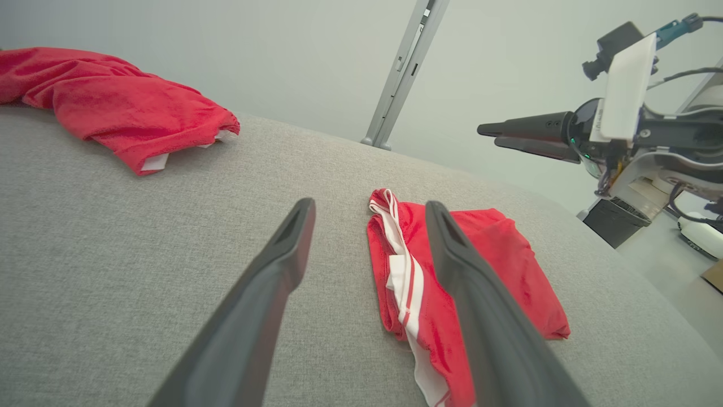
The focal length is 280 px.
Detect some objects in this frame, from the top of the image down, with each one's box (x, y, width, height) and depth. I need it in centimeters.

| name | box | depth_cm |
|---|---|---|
| red cloth | [0, 47, 239, 128] | 26.0 |
| red cloth | [367, 189, 203, 218] | 22.5 |

